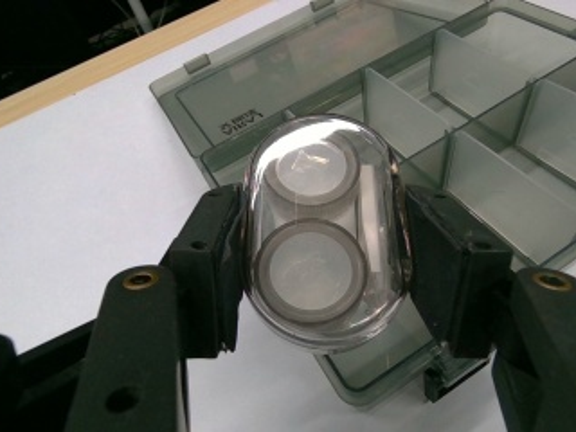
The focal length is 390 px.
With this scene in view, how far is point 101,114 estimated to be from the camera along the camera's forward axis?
30.2 cm

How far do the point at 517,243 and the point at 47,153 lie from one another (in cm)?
30.4

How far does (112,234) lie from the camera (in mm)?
225

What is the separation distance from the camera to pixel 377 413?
143 mm

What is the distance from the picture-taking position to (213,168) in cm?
19.5

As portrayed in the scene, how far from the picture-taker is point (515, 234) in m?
0.161

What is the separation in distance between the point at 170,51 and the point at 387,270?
324mm

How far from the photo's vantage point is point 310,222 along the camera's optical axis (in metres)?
0.086

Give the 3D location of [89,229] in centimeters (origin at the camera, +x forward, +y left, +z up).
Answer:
(23.2, 11.8, -0.8)

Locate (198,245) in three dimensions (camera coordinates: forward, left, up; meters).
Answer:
(0.076, 0.017, -0.006)

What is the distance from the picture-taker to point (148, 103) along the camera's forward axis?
0.979ft

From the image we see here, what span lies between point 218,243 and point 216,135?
7.06 inches

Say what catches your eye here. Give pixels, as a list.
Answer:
- clear oval capsule (326,231)

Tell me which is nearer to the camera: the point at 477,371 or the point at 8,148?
the point at 477,371

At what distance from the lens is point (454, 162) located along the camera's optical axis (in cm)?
17.2

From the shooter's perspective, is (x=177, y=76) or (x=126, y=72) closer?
(x=177, y=76)

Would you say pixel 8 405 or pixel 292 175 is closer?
pixel 8 405

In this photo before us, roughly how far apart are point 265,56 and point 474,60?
15.6 cm
